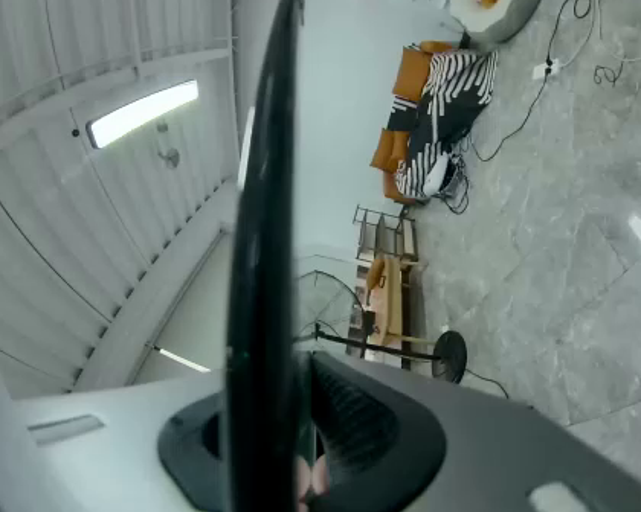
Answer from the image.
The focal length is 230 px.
Relative to the camera, the spot at (197, 317) sits at a depth of 2.27 metres.
The extra depth of the spot at (342, 258) over the spot at (177, 294) is 0.56 metres.
Depth comparison of the spot at (455, 52) and the spot at (362, 96): the farther is the spot at (362, 96).
